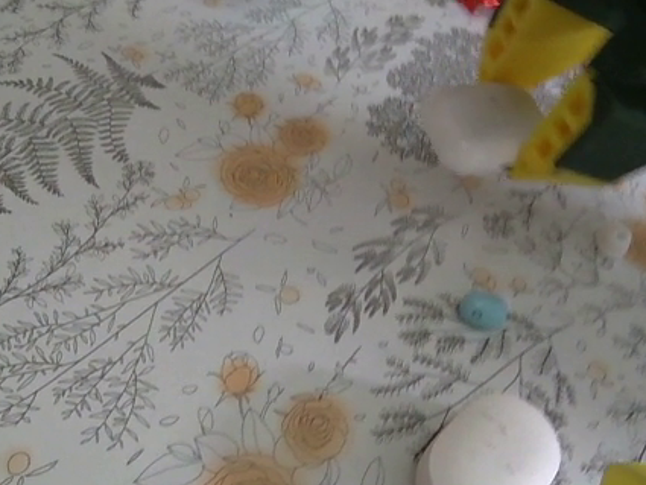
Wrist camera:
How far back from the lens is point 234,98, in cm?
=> Maybe 35.6 centimeters.
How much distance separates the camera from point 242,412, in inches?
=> 9.4 inches, roughly.
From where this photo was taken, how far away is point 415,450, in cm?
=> That's 24.1 centimeters.
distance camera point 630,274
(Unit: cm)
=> That's 32.4 centimeters.
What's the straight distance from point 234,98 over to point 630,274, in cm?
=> approx 24.2 centimeters
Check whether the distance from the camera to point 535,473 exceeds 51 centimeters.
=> No.
